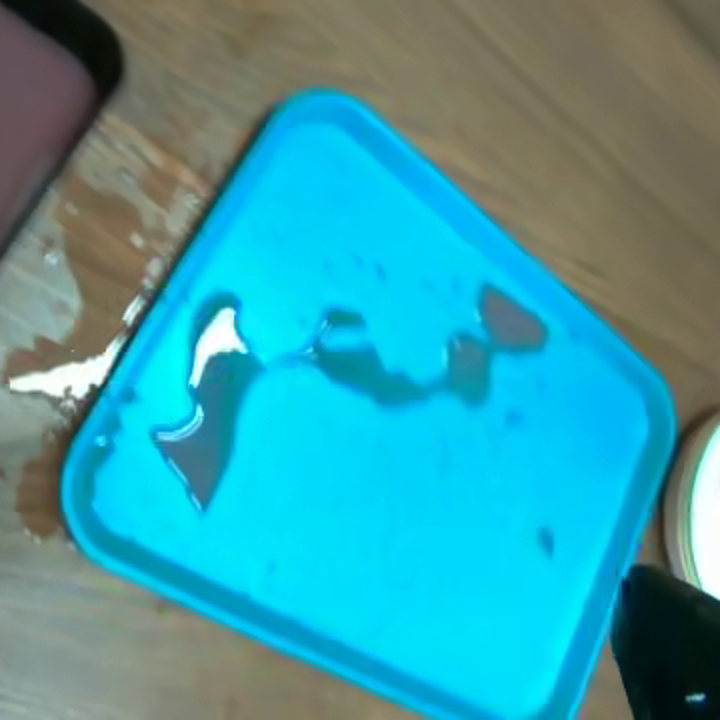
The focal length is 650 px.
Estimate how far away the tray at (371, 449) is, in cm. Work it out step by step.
Actual span ≈ 30.4 cm
Edge pixels: (287, 650), (498, 228)
Span in pixels = √((498 − 287)² + (650 − 228)²) = 472 px
Distance from the camera = focal length × actual span ÷ span in pixels = 650 × 30.4 ÷ 472 = 41.9 cm
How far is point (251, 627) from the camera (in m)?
0.36
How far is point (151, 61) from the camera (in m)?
0.36
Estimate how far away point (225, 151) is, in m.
0.38
